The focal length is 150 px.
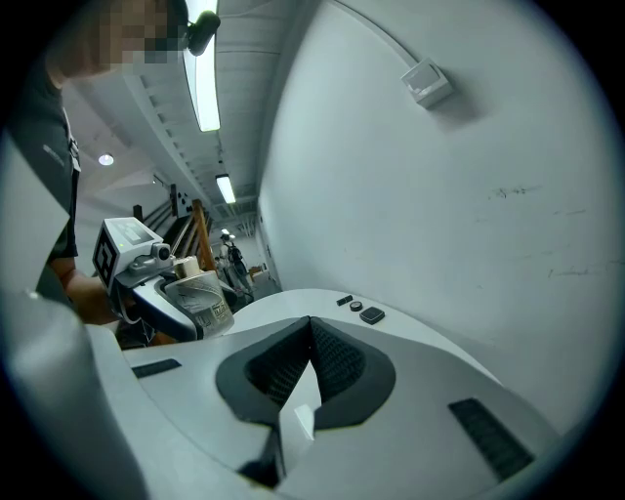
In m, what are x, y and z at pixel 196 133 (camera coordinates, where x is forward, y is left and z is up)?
(1.159, 1.324, 1.308)

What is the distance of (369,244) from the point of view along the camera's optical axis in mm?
521

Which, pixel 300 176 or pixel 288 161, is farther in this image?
pixel 288 161

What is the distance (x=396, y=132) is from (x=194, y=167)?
2.63 meters

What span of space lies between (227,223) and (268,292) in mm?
2259

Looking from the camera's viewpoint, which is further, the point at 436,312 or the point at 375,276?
the point at 375,276

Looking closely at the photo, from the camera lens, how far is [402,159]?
313 millimetres

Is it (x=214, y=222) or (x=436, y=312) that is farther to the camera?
(x=214, y=222)

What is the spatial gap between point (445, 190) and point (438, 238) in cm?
11.2

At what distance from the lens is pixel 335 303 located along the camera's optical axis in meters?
0.64

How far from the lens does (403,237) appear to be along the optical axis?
383mm

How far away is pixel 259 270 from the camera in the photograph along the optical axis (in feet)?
14.20

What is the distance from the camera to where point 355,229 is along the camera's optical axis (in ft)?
1.86

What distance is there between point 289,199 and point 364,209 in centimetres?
85.3

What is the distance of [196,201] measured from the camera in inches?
91.32

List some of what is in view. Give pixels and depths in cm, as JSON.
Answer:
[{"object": "held container", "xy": [202, 298], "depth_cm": 13.9}]

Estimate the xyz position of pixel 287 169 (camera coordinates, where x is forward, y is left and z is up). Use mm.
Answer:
(1067, 199, 615)

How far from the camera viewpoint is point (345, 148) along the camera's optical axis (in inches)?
19.03
